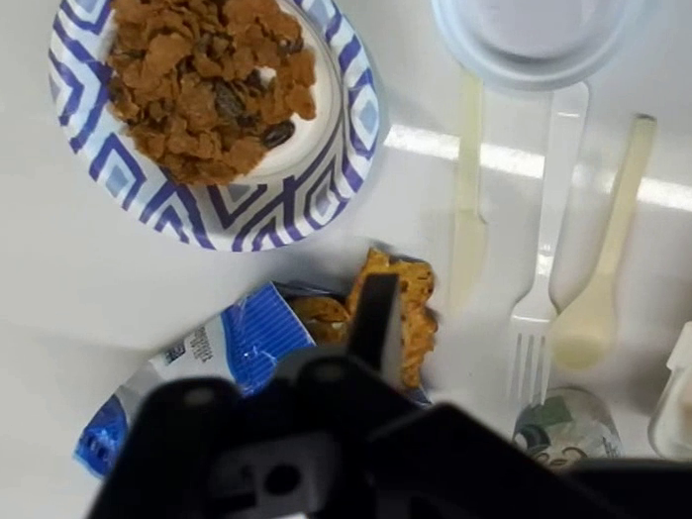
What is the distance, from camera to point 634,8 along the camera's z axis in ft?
0.980

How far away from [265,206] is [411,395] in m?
0.139

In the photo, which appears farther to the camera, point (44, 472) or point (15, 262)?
point (44, 472)

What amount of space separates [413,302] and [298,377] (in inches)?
11.13

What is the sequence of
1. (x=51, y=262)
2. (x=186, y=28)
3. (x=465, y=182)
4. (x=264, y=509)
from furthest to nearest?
(x=51, y=262) > (x=465, y=182) > (x=186, y=28) > (x=264, y=509)

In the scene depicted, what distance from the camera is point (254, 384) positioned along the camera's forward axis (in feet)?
1.325

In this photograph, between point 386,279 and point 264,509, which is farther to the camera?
point 386,279

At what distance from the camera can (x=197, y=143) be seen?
37.2 centimetres

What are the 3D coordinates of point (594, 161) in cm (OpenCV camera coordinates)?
(12.4, -4.9, 34.9)

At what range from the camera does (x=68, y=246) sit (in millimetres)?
445

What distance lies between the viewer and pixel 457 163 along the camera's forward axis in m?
0.366

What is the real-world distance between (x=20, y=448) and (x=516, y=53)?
0.427 meters

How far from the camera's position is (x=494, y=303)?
0.401 metres

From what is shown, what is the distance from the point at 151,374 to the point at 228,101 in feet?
0.602

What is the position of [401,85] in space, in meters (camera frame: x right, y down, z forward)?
(0.027, -0.085, 0.353)

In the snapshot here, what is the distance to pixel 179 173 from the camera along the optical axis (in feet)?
1.259

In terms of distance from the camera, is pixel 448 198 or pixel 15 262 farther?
pixel 15 262

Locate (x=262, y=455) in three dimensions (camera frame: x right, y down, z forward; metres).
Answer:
(-0.012, 0.030, 0.116)

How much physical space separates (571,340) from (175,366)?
0.758 ft

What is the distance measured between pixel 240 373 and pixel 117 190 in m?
0.121

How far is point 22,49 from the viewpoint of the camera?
39.0 centimetres

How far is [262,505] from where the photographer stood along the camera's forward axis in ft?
0.393

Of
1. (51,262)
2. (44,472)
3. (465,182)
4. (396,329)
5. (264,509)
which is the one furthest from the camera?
(44,472)
